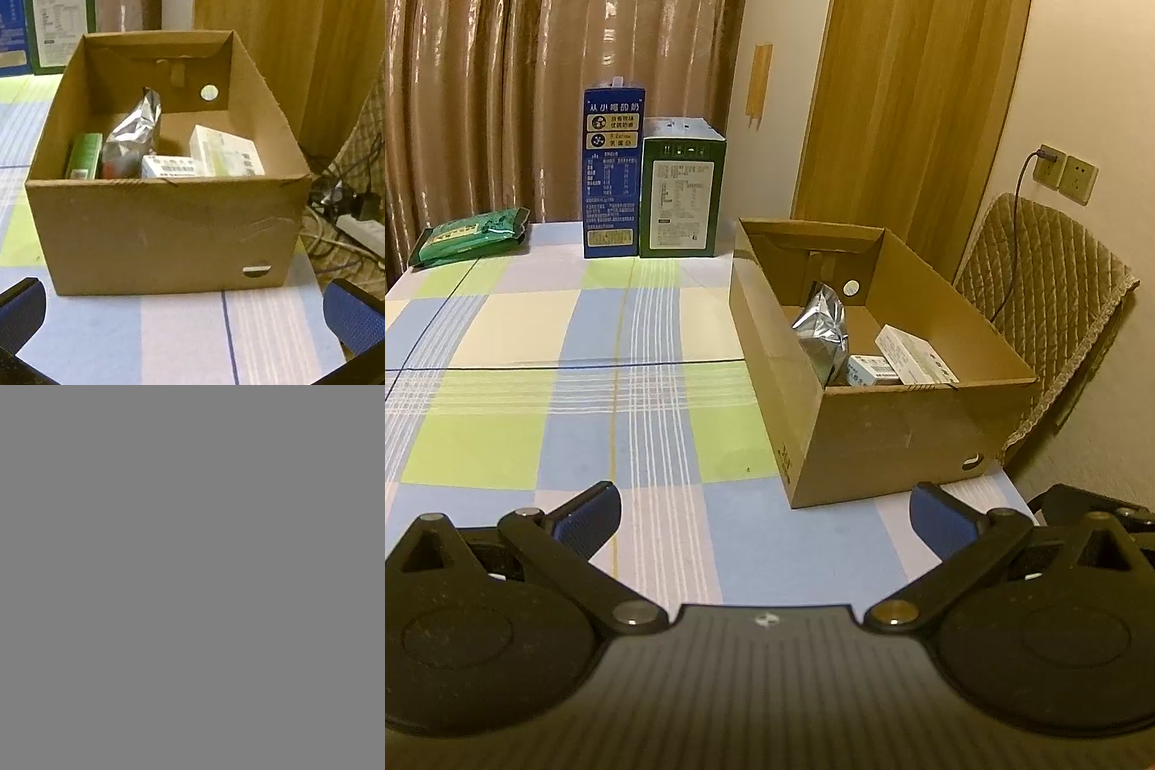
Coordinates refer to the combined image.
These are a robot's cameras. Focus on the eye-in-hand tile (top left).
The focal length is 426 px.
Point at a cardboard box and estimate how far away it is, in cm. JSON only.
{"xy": [169, 231], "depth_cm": 31.9}
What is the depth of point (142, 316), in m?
0.349
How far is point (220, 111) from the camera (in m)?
0.619
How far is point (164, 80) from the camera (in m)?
0.582
